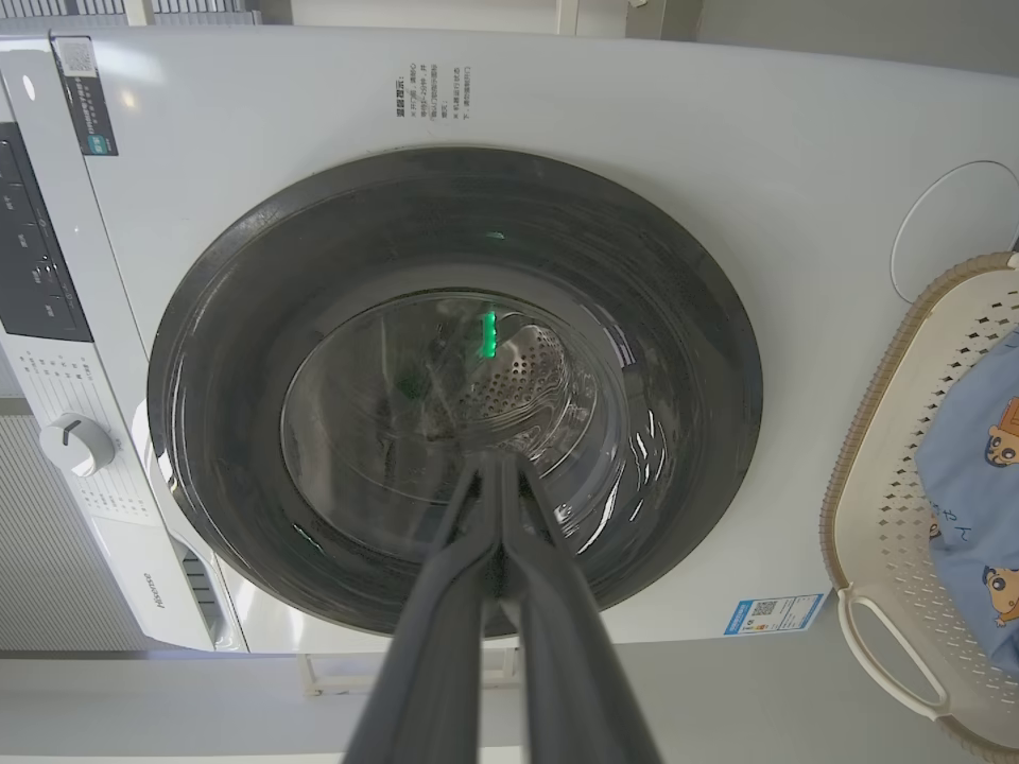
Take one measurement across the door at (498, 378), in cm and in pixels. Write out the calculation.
True size ≈ 41.5 cm
Endpoints: (150, 421), (756, 348)
Size in the image = √((756 − 150)² + (421 − 348)²) = 610 px
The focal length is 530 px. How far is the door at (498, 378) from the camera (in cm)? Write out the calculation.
Distance from the camera = focal length × true size ÷ size in the image = 530 × 41.5 ÷ 610 = 36.1 cm
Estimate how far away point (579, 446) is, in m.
0.479
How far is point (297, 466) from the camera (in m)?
0.438
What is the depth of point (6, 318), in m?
0.370
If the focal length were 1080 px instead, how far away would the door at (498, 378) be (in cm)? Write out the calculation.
Distance from the camera = focal length × true size ÷ size in the image = 1080 × 41.5 ÷ 610 = 73.5 cm
